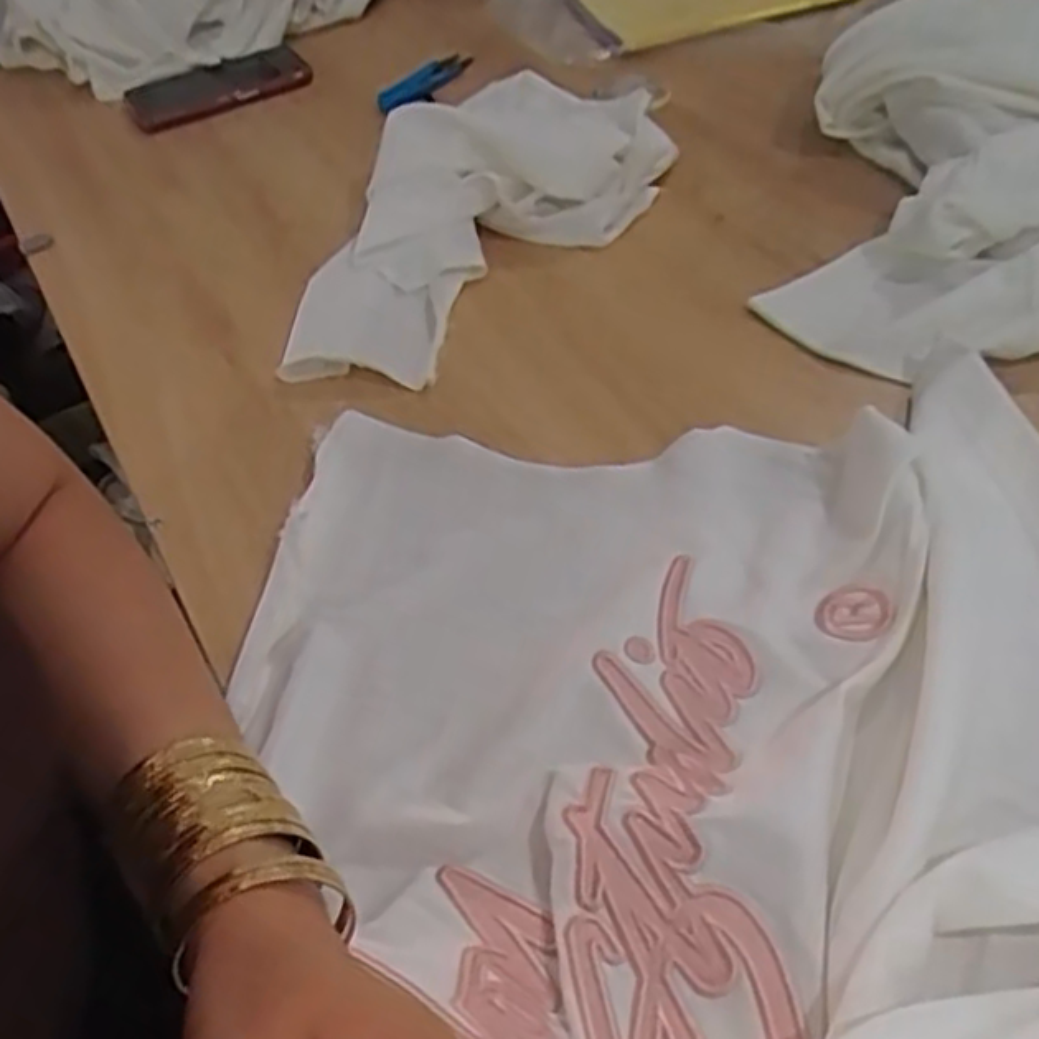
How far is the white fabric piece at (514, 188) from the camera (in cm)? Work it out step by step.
Edges: (276, 373), (643, 88)
Physical span ≈ 32.5 cm
Span in the image = sqrt((643 - 276)^2 + (373 - 88)^2) = 465 px
Focal length ≈ 1000 px
Depth = focal length * physical span / span in the image = 1000 * 32.5 / 465 = 69.9 cm
